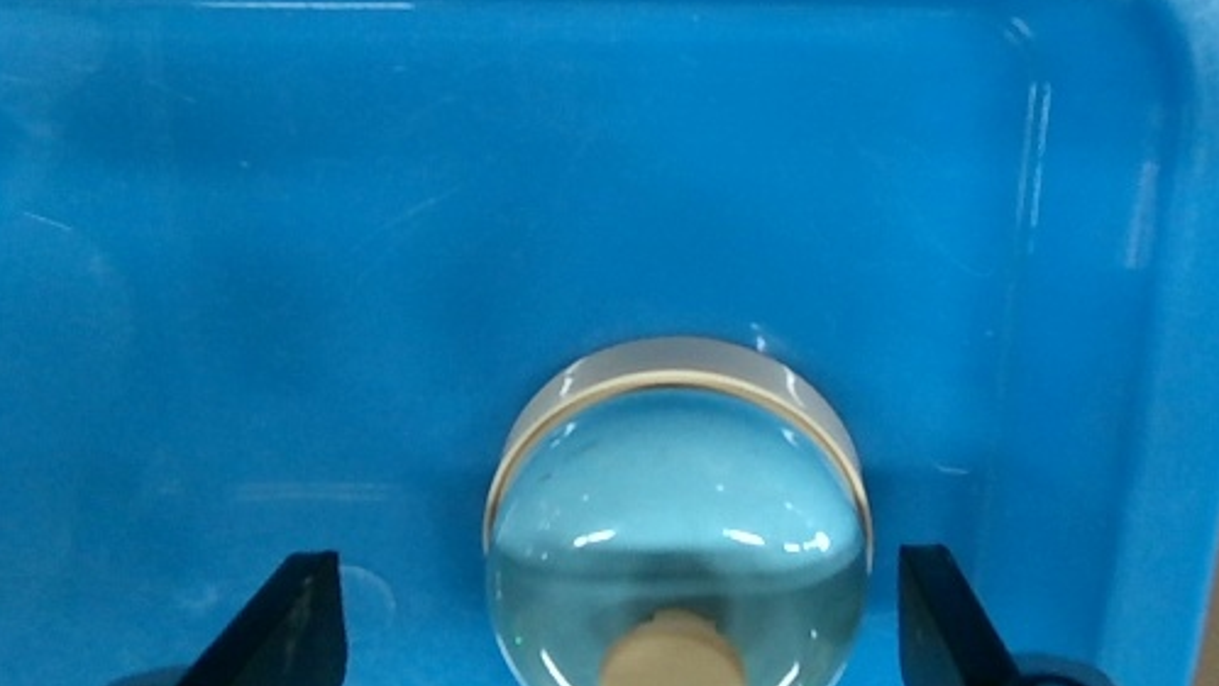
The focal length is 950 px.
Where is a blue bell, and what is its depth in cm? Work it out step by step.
Pixel: (677, 555)
Opposite edges: (484, 549), (873, 549)
Size in pixels = 873 − 484 = 389 px
Physical size ≈ 5.7 cm
Distance from the camera = focal length × physical size / size in pixels = 950 × 5.7 / 389 = 13.9 cm
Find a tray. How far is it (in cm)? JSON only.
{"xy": [1164, 362], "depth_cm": 12.4}
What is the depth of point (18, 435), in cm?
16.6
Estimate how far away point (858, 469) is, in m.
0.159
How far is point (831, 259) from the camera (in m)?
0.152
